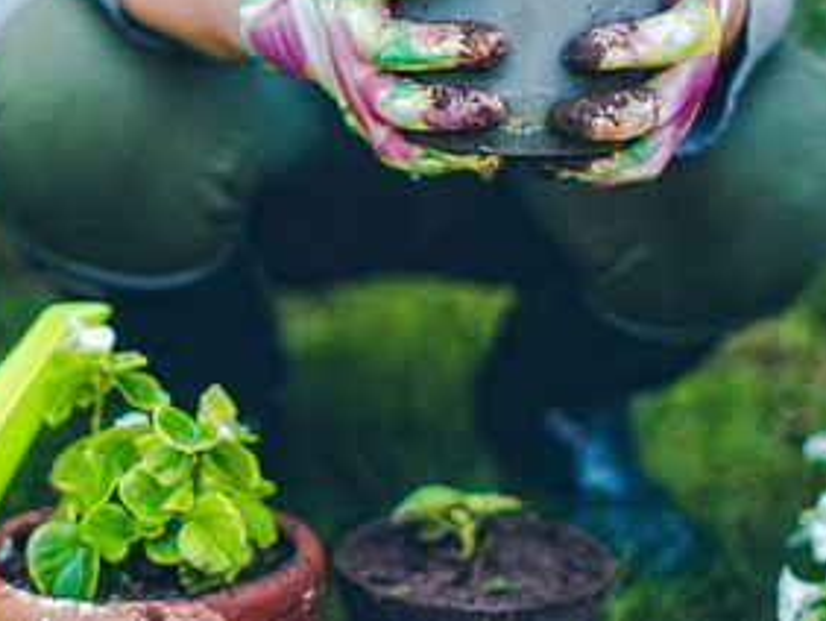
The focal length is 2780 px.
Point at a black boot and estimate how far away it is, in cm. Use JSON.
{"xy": [584, 423], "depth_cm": 175.3}
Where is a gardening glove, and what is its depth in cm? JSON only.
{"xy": [364, 33], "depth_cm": 132.7}
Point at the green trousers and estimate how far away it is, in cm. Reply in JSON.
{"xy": [347, 215], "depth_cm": 169.6}
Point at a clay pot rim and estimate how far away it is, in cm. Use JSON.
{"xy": [241, 587], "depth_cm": 135.2}
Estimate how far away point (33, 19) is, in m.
1.662
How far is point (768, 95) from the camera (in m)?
1.607
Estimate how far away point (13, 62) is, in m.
1.643
